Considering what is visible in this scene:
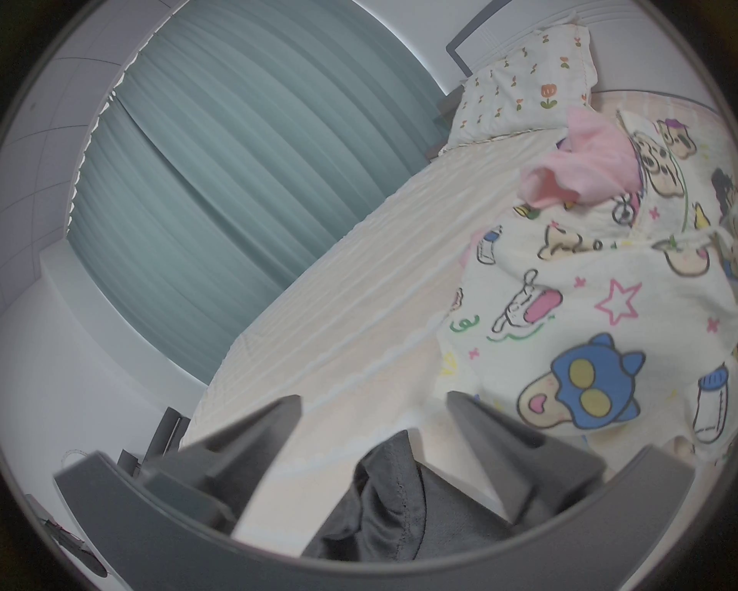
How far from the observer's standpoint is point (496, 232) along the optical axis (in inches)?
5.29

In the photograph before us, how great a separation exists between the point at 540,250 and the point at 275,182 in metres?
1.316

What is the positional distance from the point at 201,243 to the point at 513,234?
5.451 feet

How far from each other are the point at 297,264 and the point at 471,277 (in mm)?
1295

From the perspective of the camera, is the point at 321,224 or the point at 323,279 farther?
the point at 321,224

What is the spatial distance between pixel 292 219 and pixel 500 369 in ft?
4.259

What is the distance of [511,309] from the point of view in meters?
0.112

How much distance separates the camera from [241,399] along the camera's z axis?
40.5cm

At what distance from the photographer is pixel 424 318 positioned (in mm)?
209

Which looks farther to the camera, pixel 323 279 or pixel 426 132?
pixel 426 132

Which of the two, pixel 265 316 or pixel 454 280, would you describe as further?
pixel 265 316

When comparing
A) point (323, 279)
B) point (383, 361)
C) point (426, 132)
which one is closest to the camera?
point (383, 361)

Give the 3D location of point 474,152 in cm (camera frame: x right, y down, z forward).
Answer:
(34.3, -45.8, 50.8)

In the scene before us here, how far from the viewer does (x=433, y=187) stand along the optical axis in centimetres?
52.3

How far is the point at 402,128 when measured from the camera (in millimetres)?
988

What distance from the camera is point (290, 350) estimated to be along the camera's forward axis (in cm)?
40.2

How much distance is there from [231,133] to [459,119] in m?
1.241

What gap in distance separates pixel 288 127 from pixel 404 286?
4.061 feet

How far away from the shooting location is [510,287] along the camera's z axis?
120 mm

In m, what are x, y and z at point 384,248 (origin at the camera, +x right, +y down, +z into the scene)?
(0.037, -0.104, 0.435)

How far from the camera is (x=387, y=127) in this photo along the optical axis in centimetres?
97.0

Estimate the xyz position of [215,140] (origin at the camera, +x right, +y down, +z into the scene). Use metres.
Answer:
(-0.935, -0.949, 0.828)

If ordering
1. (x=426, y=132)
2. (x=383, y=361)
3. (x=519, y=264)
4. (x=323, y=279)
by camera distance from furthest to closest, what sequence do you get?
(x=426, y=132) → (x=323, y=279) → (x=383, y=361) → (x=519, y=264)
